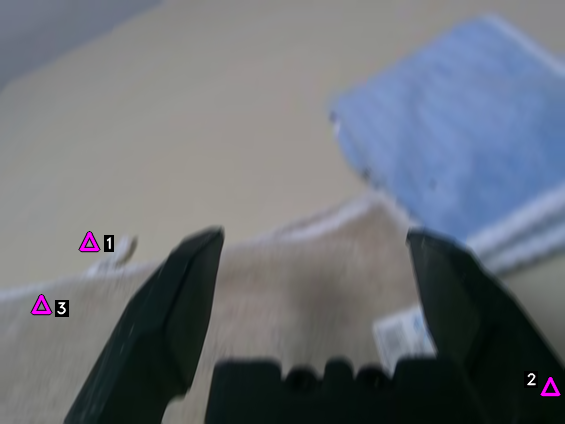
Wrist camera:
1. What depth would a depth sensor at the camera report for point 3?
~269 millimeters
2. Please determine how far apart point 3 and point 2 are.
~314 millimeters
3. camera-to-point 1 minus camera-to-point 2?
~246 millimeters
